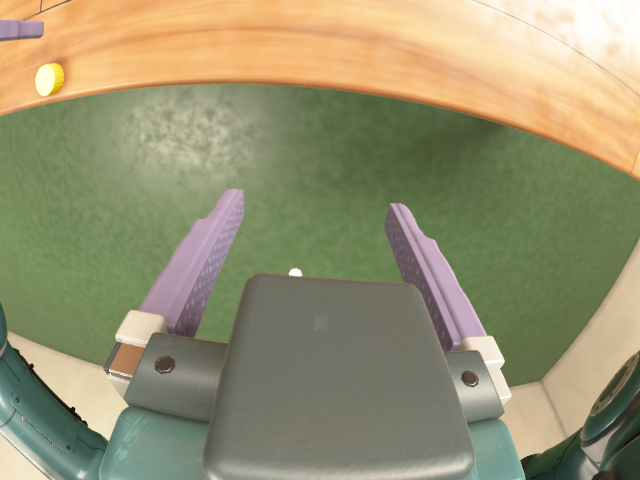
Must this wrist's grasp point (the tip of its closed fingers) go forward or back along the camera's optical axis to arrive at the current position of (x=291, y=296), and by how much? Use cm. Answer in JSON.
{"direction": "back", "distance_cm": 12.2}

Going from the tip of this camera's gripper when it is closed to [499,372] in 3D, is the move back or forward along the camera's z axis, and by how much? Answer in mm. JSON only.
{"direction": "back", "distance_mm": 97}

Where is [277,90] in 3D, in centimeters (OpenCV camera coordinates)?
(-13.8, -48.4, 88.9)

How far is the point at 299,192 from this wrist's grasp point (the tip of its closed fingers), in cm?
93.4

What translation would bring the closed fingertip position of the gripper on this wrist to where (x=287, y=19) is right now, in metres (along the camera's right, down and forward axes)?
(-0.024, -0.160, 0.029)

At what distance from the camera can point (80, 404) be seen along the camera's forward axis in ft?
4.829

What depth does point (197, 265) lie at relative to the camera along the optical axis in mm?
100

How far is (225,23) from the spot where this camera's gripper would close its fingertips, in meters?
0.180

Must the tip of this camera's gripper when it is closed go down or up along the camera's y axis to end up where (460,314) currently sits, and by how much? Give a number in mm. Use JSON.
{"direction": "down", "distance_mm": 42}

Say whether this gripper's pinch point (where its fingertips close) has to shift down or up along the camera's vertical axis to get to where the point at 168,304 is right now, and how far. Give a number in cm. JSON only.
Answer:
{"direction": "down", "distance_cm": 3.7}

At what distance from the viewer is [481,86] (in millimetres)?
223

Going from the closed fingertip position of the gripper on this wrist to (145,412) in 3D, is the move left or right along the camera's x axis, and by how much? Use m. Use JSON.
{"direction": "left", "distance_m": 0.030}

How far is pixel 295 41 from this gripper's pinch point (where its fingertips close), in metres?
0.150

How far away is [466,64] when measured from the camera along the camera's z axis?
0.214m

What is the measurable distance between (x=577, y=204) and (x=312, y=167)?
1.306m

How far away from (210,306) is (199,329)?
0.702ft

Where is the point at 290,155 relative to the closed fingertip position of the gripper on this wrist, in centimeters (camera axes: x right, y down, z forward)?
(-10.0, -27.4, 84.3)

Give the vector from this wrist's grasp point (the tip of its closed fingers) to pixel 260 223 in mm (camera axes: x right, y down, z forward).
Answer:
(-228, -47, 984)

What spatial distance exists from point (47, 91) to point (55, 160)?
1.205 metres

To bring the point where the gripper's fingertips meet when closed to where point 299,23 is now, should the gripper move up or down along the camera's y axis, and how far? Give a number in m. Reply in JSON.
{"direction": "up", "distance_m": 0.157}
